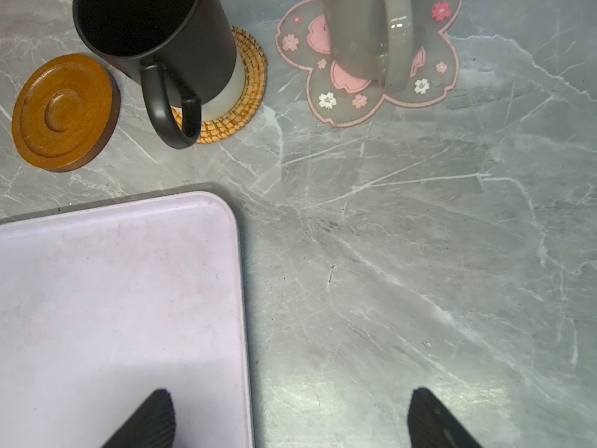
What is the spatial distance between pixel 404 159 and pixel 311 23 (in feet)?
0.459

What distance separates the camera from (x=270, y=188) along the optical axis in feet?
0.913

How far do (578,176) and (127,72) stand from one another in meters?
0.310

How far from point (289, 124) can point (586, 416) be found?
10.76 inches

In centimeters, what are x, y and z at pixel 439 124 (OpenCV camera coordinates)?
(10.8, -7.2, 26.3)

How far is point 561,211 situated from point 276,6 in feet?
0.904

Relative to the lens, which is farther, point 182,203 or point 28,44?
point 28,44

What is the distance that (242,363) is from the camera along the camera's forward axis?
0.826 ft

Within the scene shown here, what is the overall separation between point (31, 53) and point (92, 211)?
198 mm

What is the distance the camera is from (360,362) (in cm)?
24.7

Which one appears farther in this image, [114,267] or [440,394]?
[114,267]

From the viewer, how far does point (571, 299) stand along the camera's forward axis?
0.759 ft

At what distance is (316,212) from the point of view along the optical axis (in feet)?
0.883

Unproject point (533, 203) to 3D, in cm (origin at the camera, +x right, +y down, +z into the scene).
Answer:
(16.5, -1.4, 24.4)

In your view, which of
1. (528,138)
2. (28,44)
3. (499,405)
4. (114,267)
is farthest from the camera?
(28,44)

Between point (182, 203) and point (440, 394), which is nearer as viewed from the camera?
point (440, 394)

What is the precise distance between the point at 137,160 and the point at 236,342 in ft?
0.571

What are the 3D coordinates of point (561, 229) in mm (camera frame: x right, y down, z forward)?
(180, 3, 238)

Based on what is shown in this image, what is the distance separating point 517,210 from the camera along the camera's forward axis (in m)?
0.245

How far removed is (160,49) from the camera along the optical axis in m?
0.191

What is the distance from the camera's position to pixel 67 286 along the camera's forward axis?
293 millimetres

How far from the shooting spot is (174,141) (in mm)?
217

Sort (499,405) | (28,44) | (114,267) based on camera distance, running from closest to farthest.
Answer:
1. (499,405)
2. (114,267)
3. (28,44)
